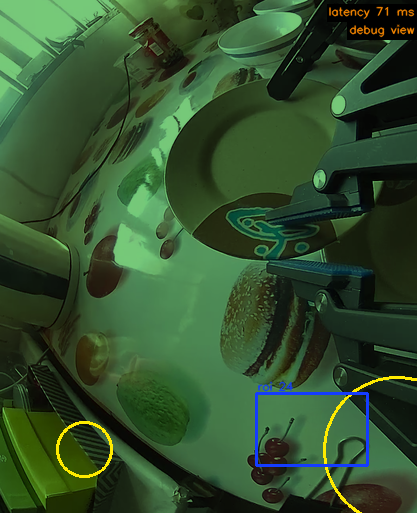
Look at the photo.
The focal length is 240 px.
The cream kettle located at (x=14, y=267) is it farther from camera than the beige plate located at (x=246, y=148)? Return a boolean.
True
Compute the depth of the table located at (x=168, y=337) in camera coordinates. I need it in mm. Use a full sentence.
From where the picture was taken, the table located at (x=168, y=337) is about 210mm away.
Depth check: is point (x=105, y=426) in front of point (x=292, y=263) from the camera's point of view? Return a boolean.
False
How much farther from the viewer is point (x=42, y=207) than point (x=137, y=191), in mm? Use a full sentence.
The difference in camera distance, point (x=42, y=207) minus point (x=137, y=191), is 152mm.
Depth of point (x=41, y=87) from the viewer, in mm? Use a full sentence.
From where the picture was taken, point (x=41, y=87) is about 371mm away.
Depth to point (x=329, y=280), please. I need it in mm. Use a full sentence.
The picture puts point (x=329, y=280) at a depth of 74mm.
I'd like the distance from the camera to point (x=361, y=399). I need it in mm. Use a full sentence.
Point (x=361, y=399) sits 54mm from the camera.
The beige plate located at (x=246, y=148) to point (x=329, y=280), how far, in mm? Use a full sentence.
The 3D distance between the beige plate located at (x=246, y=148) and point (x=329, y=280) comes to 118mm.
